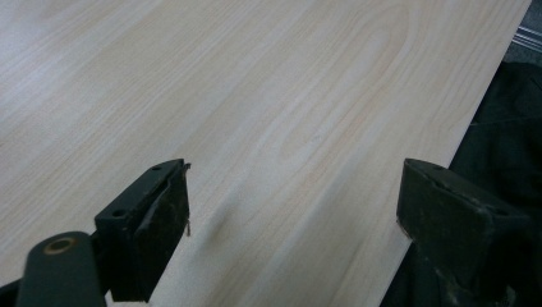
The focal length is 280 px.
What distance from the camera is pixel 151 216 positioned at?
6.8 cm

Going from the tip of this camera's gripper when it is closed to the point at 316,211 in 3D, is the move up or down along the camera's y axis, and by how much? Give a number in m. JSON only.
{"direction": "down", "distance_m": 0.018}

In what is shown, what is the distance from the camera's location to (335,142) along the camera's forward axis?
0.440 ft

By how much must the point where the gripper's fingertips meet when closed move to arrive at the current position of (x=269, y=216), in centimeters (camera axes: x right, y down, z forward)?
(-1.0, 2.0, 0.8)

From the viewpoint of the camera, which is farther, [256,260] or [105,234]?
[256,260]

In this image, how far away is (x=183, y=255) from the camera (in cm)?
11.6

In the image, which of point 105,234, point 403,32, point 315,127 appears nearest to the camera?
point 105,234

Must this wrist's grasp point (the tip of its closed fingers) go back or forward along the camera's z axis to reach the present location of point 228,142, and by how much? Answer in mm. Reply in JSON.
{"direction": "forward", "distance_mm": 22}

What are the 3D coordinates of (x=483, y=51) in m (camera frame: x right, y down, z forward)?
(0.118, -0.057, 0.153)

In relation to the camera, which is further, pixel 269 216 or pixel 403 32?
pixel 403 32

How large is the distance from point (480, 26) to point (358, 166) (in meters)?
0.12

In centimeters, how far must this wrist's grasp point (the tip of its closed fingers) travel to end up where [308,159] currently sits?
2.0

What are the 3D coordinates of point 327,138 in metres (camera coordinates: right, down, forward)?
(0.028, -0.007, 0.135)

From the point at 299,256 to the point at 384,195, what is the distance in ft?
0.15

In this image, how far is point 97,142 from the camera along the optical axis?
0.14 m

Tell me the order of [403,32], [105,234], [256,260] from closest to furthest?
[105,234] < [256,260] < [403,32]

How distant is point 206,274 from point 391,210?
3.29 inches

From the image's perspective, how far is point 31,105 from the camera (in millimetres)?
146

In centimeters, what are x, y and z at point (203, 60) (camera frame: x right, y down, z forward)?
(-3.8, -5.2, 15.5)

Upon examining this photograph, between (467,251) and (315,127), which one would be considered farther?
(315,127)

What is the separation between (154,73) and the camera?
152 mm

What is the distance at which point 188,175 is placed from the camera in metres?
0.13

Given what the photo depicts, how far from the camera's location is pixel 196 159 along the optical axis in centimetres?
13.3

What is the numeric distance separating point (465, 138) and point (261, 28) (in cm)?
12.8

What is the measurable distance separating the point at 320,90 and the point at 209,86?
5.9 centimetres

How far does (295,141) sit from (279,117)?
0.02 metres

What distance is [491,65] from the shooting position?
149 millimetres
